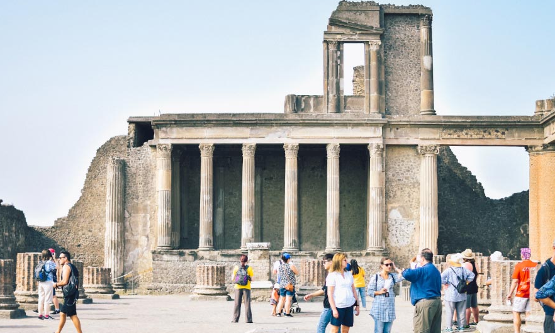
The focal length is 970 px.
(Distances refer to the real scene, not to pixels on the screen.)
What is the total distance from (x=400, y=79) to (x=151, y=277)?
479 inches

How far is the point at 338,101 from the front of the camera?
120 ft

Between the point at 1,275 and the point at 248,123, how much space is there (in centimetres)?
1616

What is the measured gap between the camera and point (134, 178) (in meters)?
37.5

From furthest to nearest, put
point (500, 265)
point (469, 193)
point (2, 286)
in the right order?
point (469, 193)
point (2, 286)
point (500, 265)

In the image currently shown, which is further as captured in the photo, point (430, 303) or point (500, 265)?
point (500, 265)

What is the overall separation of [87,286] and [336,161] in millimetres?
10577

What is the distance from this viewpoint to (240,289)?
20.8m

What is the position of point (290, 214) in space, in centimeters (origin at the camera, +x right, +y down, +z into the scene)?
(48, 179, 3611)

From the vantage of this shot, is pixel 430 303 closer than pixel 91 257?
Yes

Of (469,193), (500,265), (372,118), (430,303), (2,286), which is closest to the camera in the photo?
(430,303)

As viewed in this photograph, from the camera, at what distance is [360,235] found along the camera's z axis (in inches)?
1523

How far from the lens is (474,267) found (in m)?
19.2

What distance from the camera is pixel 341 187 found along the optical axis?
38921 mm

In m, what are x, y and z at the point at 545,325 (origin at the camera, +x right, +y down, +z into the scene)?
(3.20, 1.90, 11.53)

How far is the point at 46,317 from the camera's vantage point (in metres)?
20.8

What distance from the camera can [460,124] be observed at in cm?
3576

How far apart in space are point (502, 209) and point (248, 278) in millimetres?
24965

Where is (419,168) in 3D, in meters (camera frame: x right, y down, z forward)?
(5.31, 0.07, 36.13)

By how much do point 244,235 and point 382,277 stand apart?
2138cm

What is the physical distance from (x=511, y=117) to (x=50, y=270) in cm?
2059

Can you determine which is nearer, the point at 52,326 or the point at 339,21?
the point at 52,326

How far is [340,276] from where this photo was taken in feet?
44.9
